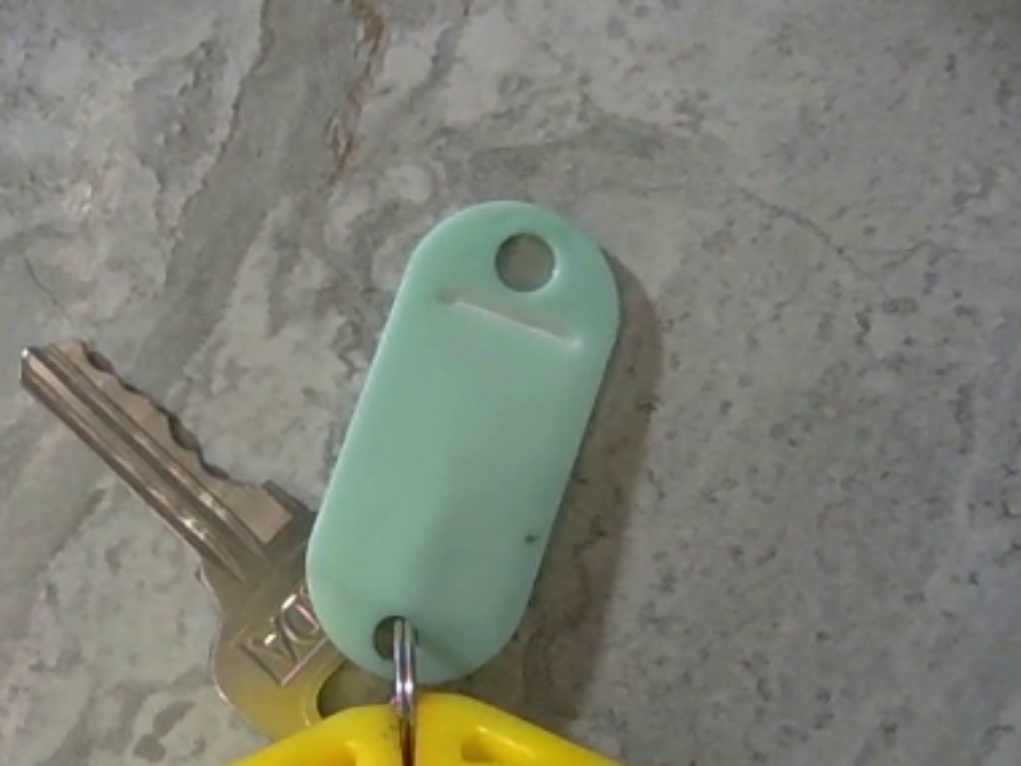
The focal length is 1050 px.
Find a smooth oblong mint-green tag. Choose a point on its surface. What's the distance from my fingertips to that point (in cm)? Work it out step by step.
Where the fingertips would meet: pixel (406, 758), depth ≈ 9.3 cm
Smooth oblong mint-green tag: pixel (430, 537), depth ≈ 10.4 cm
Forward = object depth - fingertip depth = 10.4 - 9.3 = 1.1 cm
Right of the fingertips ≈ 0.2 cm
Down from the fingertips ≈ -1.8 cm
Distance = √(forward² + right² + down²) = √(1.1² + 0.2² + (-1.8)²) = 2.1 cm
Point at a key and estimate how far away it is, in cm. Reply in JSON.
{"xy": [274, 657], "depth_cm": 10.4}
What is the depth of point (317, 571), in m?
0.102
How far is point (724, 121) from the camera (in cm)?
10.9
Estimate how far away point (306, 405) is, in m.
0.107
